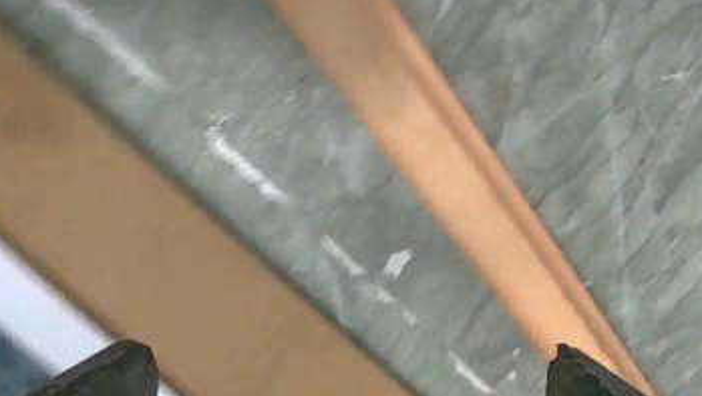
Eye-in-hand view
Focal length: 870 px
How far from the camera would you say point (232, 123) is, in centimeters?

19.7 cm

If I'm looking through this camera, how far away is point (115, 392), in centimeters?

12.5 cm

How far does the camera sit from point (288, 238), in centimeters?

21.5 cm

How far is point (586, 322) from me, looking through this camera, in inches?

10.1 in

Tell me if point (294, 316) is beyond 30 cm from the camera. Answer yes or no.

No

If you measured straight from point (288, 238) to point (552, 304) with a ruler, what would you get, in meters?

0.084 m

